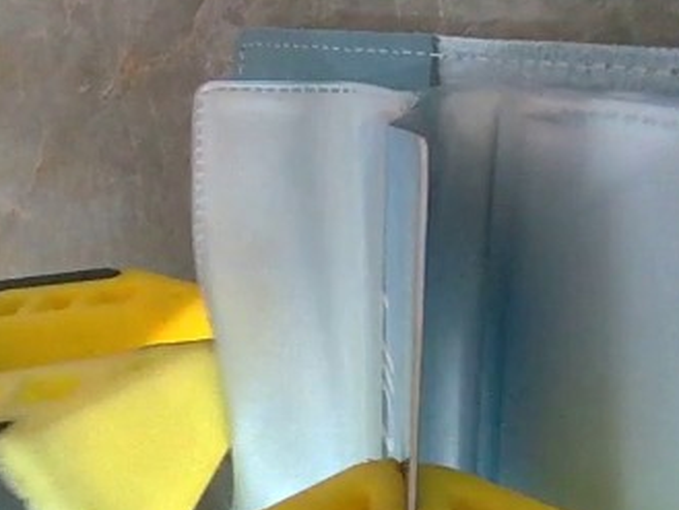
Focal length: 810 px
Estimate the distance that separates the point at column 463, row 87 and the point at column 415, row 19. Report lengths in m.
approx 0.018 metres

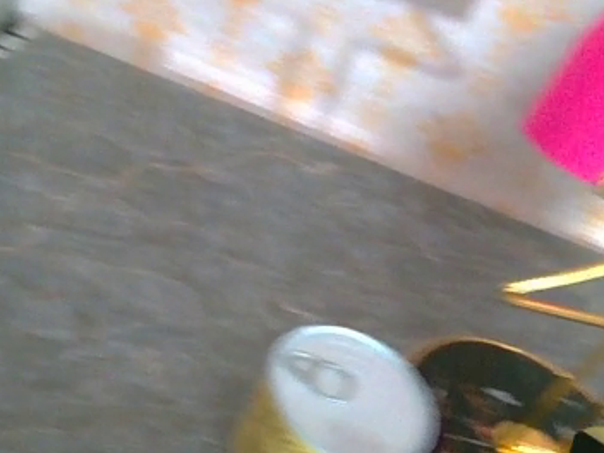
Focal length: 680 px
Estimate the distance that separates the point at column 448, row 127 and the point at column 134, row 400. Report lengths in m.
approx 0.374 metres

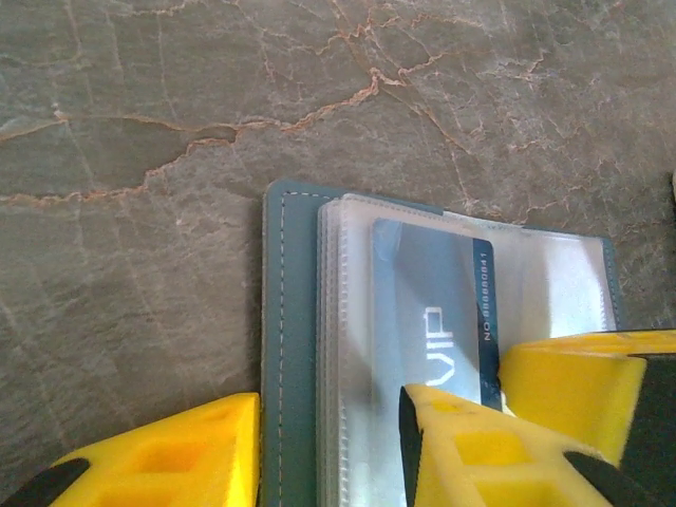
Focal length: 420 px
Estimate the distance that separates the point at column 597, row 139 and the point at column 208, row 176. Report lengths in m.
approx 0.193 metres

